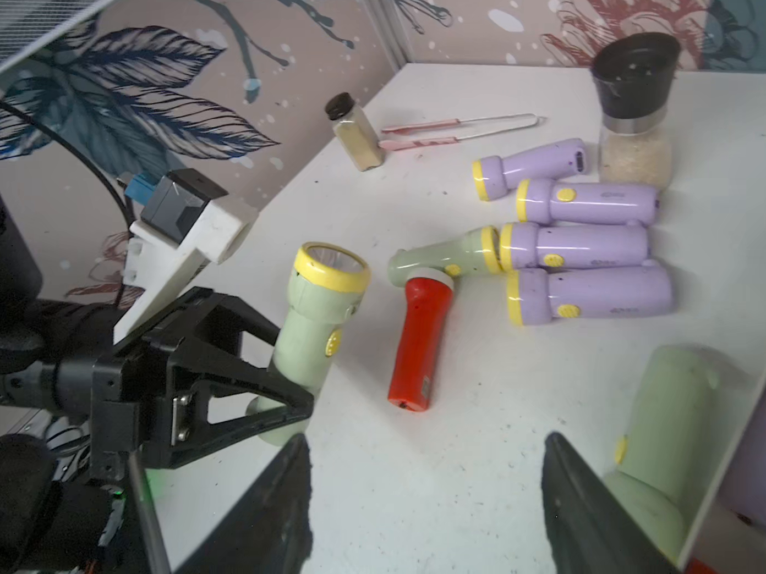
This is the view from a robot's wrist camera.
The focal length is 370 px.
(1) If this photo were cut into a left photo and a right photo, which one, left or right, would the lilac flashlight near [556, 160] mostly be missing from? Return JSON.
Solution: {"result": "left"}
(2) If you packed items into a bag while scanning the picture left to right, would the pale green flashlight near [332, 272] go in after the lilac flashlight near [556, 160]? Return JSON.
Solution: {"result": "no"}
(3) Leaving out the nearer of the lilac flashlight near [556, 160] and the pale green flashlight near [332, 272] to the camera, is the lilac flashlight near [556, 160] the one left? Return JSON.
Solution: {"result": "yes"}
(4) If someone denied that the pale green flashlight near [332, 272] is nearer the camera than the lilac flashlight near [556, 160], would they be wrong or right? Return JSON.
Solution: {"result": "wrong"}
